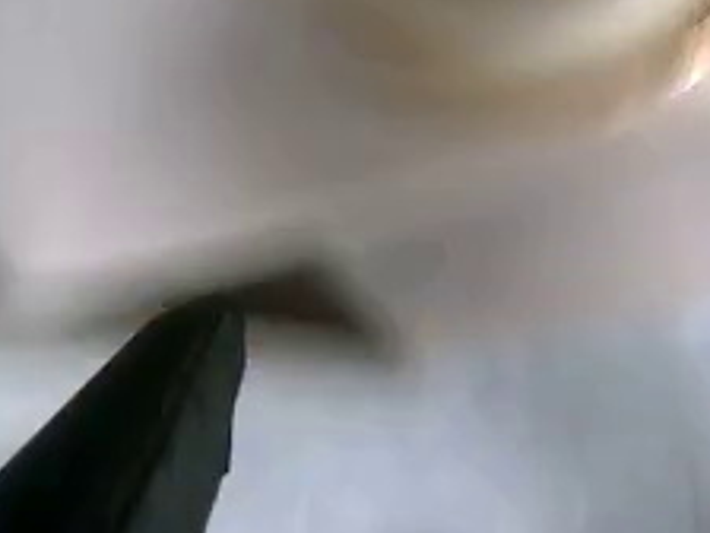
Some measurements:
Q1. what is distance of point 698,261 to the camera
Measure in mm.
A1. 521 millimetres

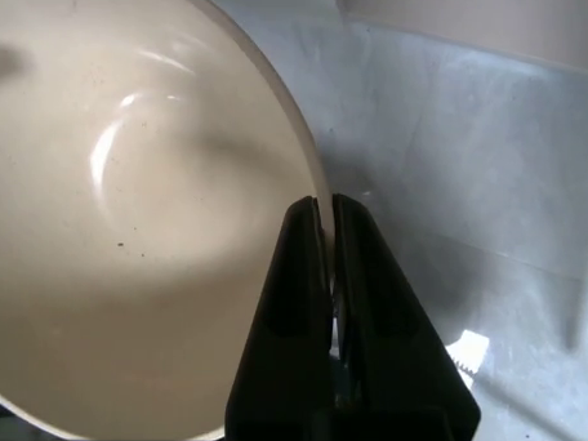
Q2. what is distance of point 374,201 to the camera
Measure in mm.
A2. 677 millimetres

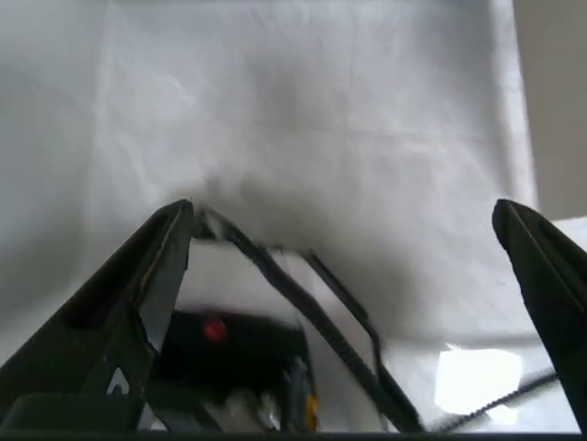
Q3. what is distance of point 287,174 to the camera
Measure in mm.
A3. 855 millimetres

